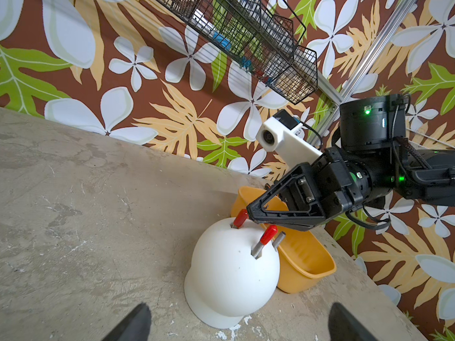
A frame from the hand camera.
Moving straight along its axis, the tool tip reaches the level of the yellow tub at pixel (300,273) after 210 millimeters.
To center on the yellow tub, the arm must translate right.
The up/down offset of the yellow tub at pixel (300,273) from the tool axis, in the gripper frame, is 194 millimeters down.
